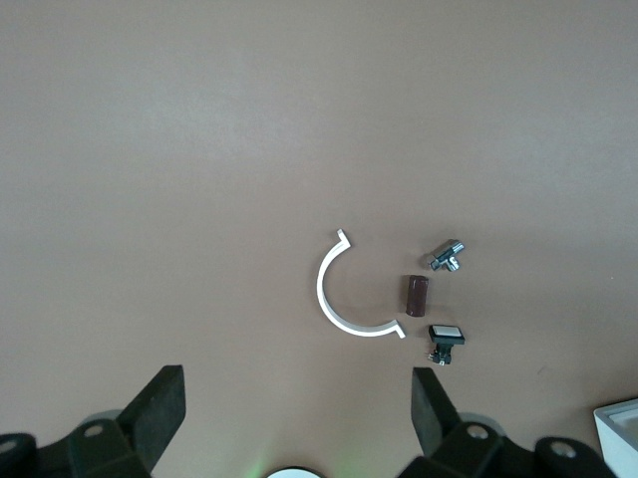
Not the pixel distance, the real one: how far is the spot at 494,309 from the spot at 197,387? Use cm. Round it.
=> 52 centimetres
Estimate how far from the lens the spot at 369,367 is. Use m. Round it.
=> 0.65 metres
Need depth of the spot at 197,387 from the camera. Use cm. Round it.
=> 68 centimetres
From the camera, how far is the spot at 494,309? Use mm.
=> 625 millimetres
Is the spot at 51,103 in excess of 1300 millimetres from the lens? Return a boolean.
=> false
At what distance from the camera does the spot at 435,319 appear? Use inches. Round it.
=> 25 inches
